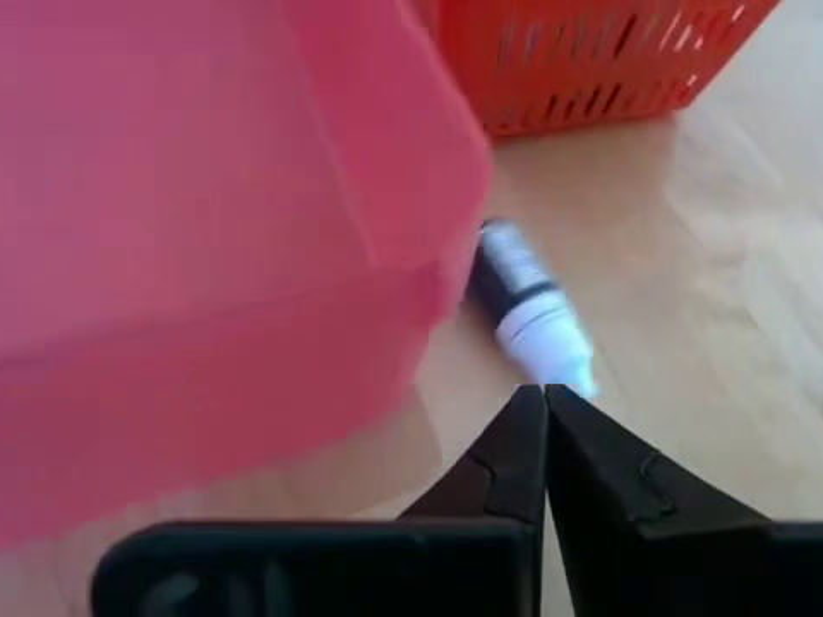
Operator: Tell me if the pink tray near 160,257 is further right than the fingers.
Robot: no
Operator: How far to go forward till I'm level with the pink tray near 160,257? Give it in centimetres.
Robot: Around 4.1cm to go.
